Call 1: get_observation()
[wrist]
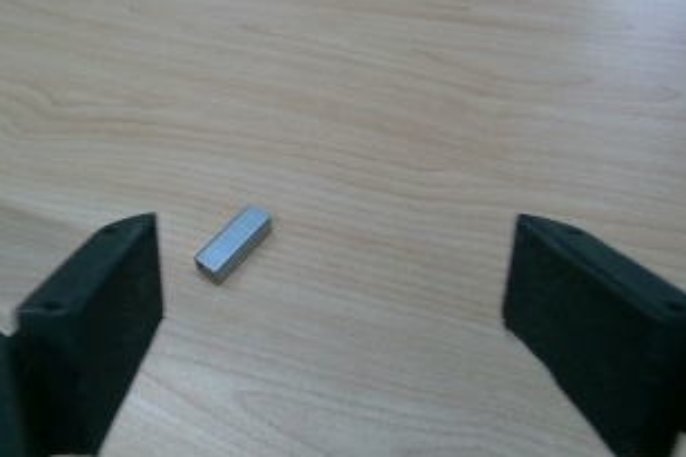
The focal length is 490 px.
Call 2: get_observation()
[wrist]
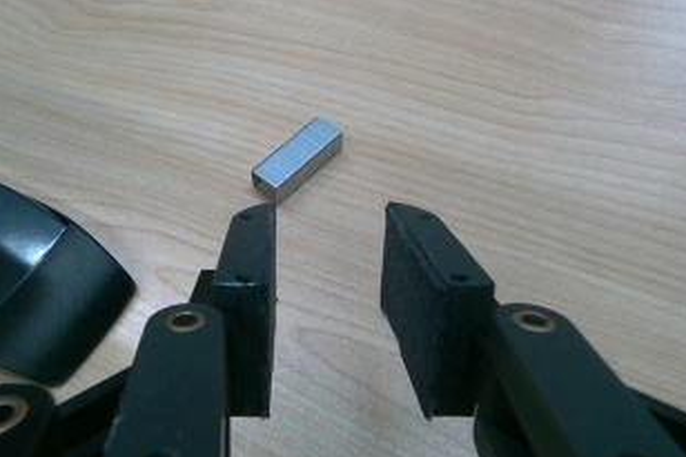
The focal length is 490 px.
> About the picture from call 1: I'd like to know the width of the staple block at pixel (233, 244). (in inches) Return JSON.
{"result_in": 0.6}
